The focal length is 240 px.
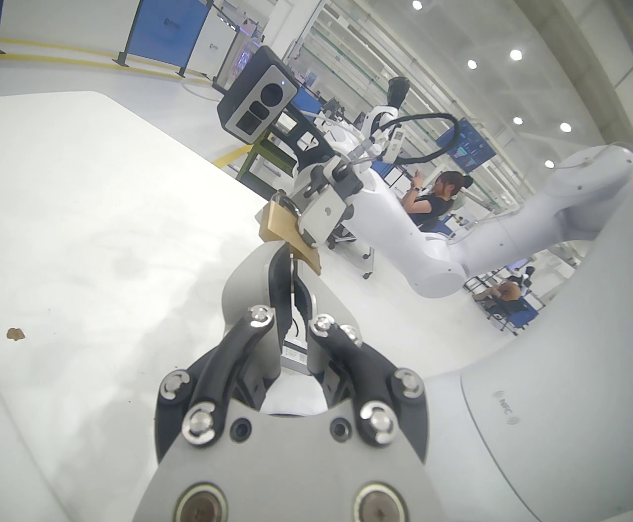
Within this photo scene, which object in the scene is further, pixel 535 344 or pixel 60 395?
pixel 535 344

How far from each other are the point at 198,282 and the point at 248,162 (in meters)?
1.585

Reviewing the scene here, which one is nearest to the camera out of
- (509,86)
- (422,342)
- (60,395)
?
(60,395)

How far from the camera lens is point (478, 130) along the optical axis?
4267mm

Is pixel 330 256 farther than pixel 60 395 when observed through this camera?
Yes

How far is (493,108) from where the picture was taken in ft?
13.131

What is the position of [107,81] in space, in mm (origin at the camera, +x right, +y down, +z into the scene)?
(-1738, -1643, 1959)

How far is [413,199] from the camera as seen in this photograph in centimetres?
218.0

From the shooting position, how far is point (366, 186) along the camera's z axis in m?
0.334

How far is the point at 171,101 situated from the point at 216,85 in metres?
2.197

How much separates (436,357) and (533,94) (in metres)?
4.288

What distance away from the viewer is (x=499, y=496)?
215mm

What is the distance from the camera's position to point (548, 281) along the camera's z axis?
12.698ft

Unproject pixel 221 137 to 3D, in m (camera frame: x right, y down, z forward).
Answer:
(-0.919, -1.490, 2.756)

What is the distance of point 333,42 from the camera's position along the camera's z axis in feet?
13.846

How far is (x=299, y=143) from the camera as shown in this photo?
0.268 meters

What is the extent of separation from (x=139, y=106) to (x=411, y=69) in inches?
182.56
